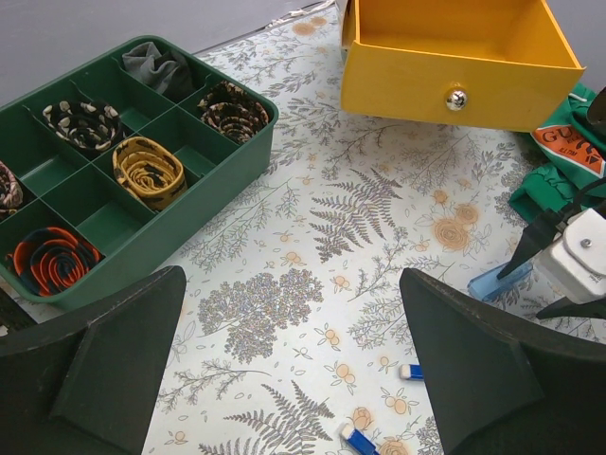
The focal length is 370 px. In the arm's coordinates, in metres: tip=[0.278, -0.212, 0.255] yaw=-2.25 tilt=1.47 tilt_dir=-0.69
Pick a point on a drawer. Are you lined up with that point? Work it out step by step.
Drawer: at (487, 63)
Spot straight below the gripper: (273, 391)
Offset right in the picture: about 0.182 m
Offset up in the picture: about 0.254 m
Picture right, in the arm's axes = (cos(yaw), sin(yaw)) = (cos(-2.25), sin(-2.25)) = (-0.628, -0.778)
Picture up, in the arm's axes = (-sin(yaw), cos(yaw)) = (0.778, -0.628)
Move = offset right * picture right + offset up * picture up = 0.182 * (-0.628, -0.778) + 0.254 * (0.778, -0.628) = (0.083, -0.301) m
New position = tip + move = (0.278, -0.212) + (0.083, -0.301) = (0.361, -0.513) m
Distance to move = sqrt(0.083^2 + (-0.301)^2) = 0.312 m
Lined up (within 0.02 m)? 0.312 >= 0.02, so no
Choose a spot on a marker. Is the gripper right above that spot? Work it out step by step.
Marker: at (409, 372)
Spot straight below the gripper: (273, 391)
Offset right in the picture: about 0.126 m
Offset up in the picture: about 0.018 m
Picture right, in the arm's axes = (cos(yaw), sin(yaw)) = (cos(-2.25), sin(-2.25)) = (-0.628, -0.778)
Picture up, in the arm's axes = (-sin(yaw), cos(yaw)) = (0.778, -0.628)
Move = offset right * picture right + offset up * picture up = 0.126 * (-0.628, -0.778) + 0.018 * (0.778, -0.628) = (-0.065, -0.109) m
New position = tip + move = (0.278, -0.212) + (-0.065, -0.109) = (0.213, -0.321) m
Distance to move = sqrt((-0.065)^2 + (-0.109)^2) = 0.127 m
Lined up (within 0.02 m)? 0.127 >= 0.02, so no
